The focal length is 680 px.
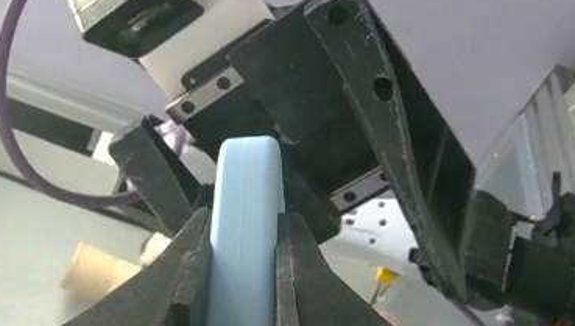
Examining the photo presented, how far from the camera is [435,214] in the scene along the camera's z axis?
0.252 metres

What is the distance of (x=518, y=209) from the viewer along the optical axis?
76.6 centimetres

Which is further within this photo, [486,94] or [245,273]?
[486,94]

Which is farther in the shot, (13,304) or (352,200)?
(13,304)

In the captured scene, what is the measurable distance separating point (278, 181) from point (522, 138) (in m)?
0.741

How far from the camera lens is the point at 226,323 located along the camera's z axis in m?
0.105

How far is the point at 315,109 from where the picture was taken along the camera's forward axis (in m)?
0.288

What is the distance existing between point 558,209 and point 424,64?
24.9cm

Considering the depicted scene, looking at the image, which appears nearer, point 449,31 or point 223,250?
point 223,250

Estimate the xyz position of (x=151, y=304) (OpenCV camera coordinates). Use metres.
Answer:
(-0.018, 0.019, 0.090)

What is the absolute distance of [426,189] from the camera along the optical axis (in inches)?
9.96

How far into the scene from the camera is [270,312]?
0.106m

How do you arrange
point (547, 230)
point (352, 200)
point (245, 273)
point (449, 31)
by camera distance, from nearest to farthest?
point (245, 273)
point (352, 200)
point (547, 230)
point (449, 31)

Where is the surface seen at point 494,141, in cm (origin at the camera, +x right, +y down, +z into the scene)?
(26.8, -2.9, 88.0)

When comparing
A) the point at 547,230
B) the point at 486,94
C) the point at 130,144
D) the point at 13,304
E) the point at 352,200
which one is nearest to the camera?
the point at 130,144

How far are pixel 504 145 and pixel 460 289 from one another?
661mm

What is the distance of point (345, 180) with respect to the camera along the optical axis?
1.035 feet

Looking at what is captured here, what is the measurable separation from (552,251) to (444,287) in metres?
0.400

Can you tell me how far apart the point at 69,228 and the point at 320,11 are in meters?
3.417

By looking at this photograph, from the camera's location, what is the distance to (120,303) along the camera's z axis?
9.2 centimetres

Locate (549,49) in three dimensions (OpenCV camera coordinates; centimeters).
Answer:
(30.1, -13.1, 77.6)

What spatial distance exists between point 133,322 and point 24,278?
11.071 ft

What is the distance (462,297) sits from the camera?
24.0 centimetres
